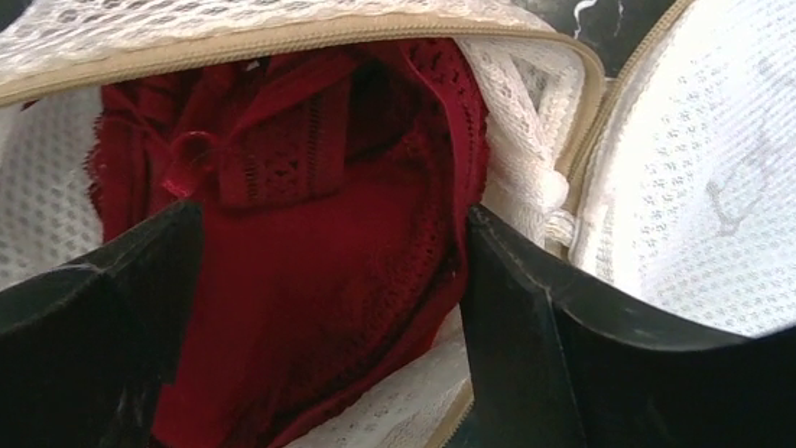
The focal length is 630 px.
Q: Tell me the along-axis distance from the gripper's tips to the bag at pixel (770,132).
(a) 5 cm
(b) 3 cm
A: a
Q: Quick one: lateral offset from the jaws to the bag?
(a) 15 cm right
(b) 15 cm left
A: a
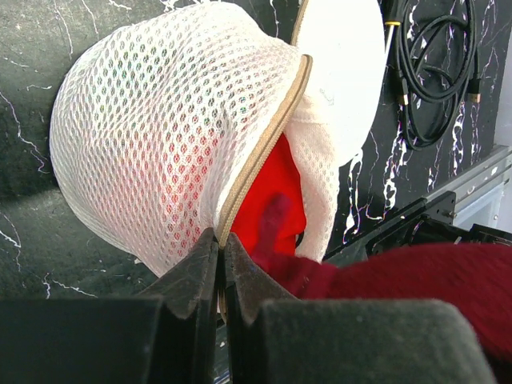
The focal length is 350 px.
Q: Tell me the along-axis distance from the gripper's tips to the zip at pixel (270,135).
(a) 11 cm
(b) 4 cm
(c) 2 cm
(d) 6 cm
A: c
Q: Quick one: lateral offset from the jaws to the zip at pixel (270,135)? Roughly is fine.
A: 2 cm right.
